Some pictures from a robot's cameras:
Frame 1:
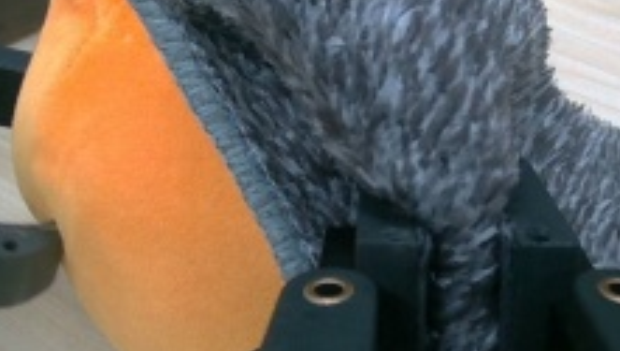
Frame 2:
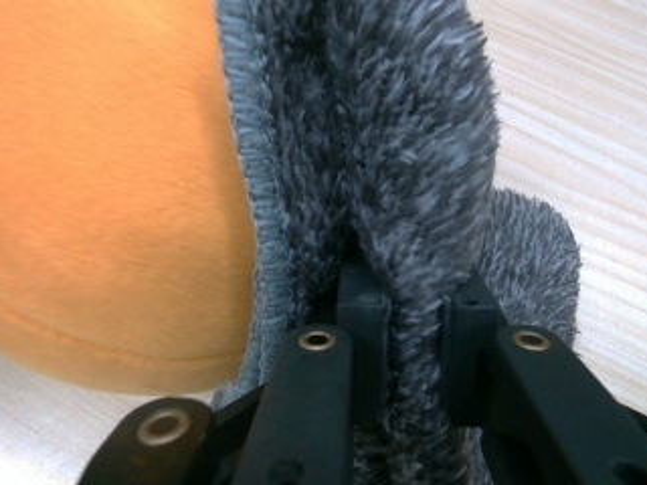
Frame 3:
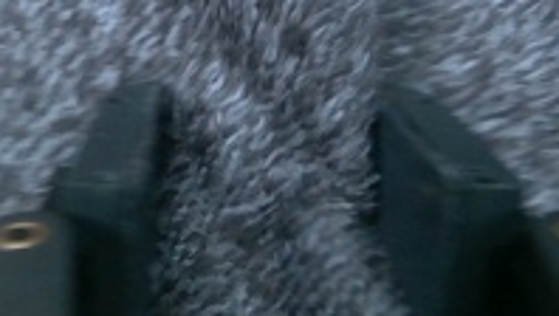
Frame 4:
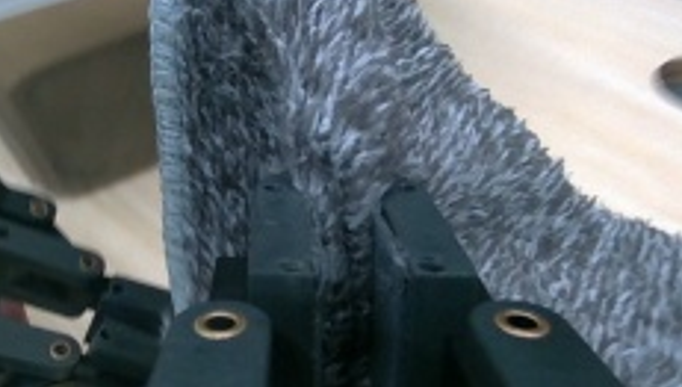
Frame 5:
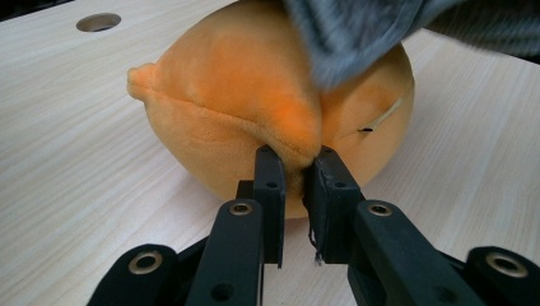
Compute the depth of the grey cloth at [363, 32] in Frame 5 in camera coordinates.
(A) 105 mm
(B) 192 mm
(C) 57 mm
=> (A) 105 mm
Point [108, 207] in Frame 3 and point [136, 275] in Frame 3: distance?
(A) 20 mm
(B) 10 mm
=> (B) 10 mm
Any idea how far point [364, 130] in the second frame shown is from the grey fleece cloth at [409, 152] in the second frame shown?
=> 9 mm
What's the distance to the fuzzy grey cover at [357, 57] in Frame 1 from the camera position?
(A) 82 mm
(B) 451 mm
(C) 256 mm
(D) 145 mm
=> (A) 82 mm
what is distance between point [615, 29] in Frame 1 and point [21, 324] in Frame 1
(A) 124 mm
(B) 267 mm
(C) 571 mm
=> (B) 267 mm
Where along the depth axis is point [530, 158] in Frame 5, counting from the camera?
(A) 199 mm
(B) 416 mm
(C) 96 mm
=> (A) 199 mm
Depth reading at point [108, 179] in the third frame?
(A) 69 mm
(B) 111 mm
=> (A) 69 mm
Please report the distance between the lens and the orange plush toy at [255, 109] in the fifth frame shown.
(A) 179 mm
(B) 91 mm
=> (B) 91 mm
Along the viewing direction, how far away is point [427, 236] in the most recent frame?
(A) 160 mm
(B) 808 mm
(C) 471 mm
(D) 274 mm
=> (A) 160 mm
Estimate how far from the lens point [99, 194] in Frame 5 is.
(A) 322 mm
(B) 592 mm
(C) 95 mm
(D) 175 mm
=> (D) 175 mm
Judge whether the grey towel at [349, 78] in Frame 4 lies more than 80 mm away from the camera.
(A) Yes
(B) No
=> (A) Yes
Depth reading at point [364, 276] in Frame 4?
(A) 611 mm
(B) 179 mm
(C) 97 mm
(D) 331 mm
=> (C) 97 mm
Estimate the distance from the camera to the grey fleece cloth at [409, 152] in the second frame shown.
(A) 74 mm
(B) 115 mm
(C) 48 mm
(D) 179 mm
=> (A) 74 mm
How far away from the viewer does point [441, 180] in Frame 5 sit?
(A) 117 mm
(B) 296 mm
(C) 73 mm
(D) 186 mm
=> (D) 186 mm
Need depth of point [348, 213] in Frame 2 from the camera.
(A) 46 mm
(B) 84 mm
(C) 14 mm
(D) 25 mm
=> (B) 84 mm
